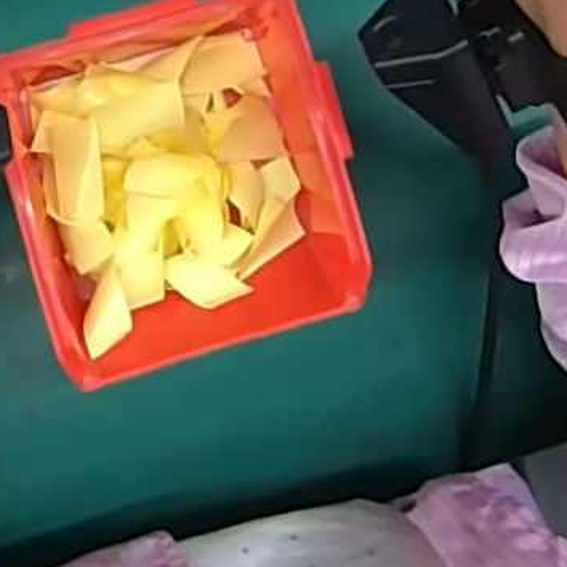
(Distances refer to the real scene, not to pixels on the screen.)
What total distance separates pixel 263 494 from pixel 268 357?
6.2 cm

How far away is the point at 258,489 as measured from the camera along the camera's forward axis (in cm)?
42.8

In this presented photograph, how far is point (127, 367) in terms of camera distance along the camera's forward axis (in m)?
0.362

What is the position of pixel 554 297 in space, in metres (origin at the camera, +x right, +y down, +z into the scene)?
(0.105, 0.004, 0.365)

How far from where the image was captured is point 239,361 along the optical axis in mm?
427

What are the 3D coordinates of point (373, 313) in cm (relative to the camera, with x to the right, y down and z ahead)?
(4.2, 1.3, 43.1)

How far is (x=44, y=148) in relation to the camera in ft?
1.185

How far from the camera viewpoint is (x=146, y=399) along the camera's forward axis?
0.414 meters

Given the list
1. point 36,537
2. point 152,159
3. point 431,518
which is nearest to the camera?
point 431,518

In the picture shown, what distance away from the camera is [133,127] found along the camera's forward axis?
0.359m

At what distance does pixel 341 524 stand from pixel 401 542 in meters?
0.026

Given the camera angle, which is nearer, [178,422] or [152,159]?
[152,159]

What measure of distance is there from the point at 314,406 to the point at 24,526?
5.59 inches

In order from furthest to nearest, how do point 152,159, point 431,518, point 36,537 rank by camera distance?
point 36,537 > point 152,159 > point 431,518

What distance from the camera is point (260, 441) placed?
1.406ft

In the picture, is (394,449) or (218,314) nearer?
(218,314)

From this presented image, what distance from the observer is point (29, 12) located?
373mm

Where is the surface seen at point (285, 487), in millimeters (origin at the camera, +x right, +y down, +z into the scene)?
(0, 94, 430)

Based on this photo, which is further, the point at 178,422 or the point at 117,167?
the point at 178,422

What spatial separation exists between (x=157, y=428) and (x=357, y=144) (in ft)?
0.533

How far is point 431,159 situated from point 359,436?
133mm

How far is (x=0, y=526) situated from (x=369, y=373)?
18.0 cm

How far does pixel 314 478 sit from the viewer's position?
0.432m
